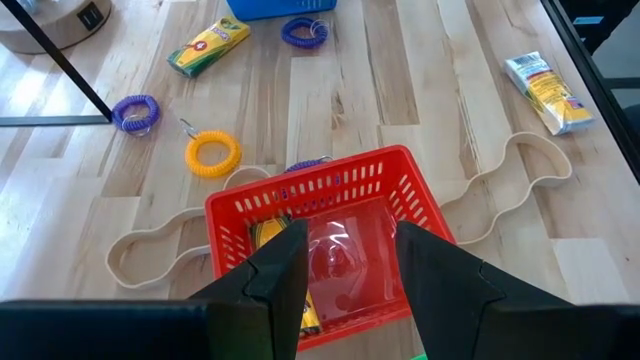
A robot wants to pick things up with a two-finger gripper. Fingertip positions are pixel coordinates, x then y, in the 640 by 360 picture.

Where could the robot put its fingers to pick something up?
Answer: [[508, 189], [540, 203]]

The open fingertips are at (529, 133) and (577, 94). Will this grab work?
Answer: Yes

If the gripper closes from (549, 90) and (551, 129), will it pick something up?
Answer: No

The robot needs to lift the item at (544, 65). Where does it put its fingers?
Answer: [[497, 94], [562, 74]]

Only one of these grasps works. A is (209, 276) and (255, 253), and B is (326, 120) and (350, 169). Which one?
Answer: A

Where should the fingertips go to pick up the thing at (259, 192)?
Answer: [[321, 160], [327, 220]]

